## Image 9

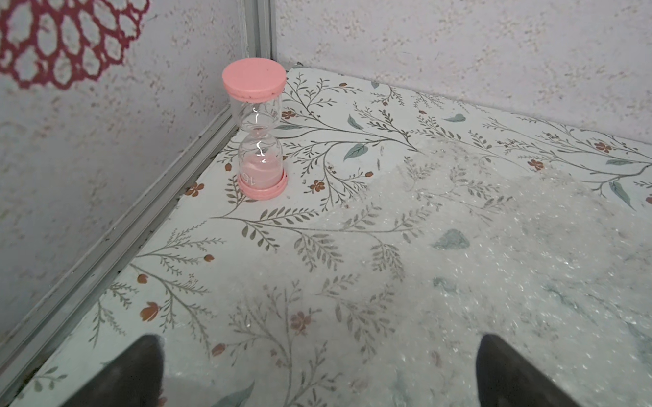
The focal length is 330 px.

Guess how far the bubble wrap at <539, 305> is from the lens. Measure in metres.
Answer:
0.226 m.
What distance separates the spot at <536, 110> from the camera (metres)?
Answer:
0.374 m.
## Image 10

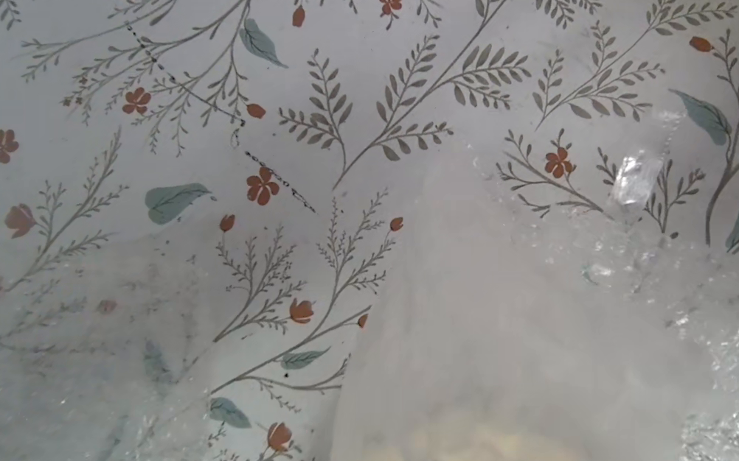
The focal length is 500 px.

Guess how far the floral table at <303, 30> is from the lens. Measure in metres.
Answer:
0.257 m.
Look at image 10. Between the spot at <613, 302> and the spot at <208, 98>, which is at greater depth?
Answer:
The spot at <208, 98>.
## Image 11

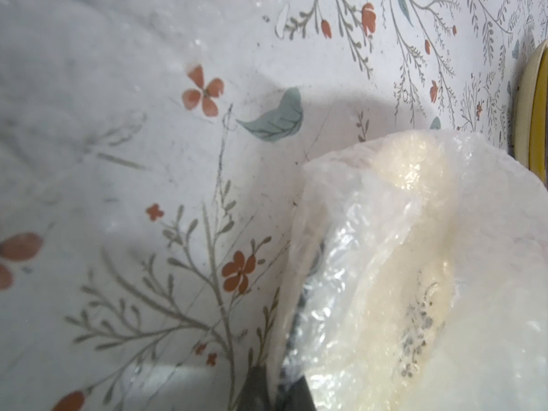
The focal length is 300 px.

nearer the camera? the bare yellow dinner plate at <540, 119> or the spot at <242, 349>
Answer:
The spot at <242, 349>.
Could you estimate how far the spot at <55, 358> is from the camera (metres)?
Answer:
0.062 m.
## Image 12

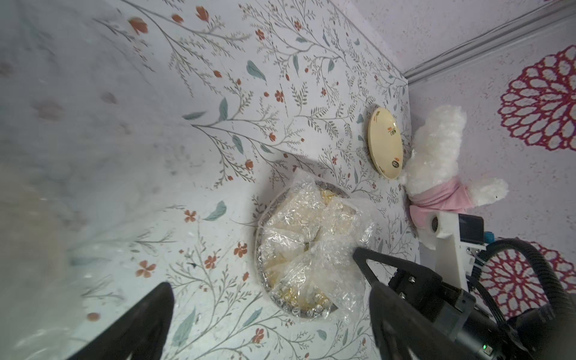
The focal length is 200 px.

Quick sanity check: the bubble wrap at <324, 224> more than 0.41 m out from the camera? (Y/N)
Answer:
N.
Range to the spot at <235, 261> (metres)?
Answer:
0.219 m.
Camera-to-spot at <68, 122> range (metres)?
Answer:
0.153 m.
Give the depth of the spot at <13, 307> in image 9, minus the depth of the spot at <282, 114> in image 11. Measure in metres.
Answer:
0.145 m.
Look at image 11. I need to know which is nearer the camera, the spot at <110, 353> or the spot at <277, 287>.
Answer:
The spot at <110, 353>.
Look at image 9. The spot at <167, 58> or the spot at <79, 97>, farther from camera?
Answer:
The spot at <167, 58>.
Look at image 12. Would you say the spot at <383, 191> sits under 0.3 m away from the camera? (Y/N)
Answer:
N.
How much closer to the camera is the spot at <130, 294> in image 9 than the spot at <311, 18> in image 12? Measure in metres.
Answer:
0.122 m.
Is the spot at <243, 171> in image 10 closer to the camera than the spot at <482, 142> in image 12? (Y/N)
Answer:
Y.
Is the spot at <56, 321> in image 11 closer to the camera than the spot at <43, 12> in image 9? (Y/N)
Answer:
Y.
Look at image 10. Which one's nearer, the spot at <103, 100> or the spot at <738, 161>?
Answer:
The spot at <738, 161>.
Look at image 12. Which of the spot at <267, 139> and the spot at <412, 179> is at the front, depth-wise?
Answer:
The spot at <267, 139>.
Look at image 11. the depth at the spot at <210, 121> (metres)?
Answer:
0.081 m.
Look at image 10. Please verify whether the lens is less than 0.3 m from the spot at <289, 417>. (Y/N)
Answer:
Y.
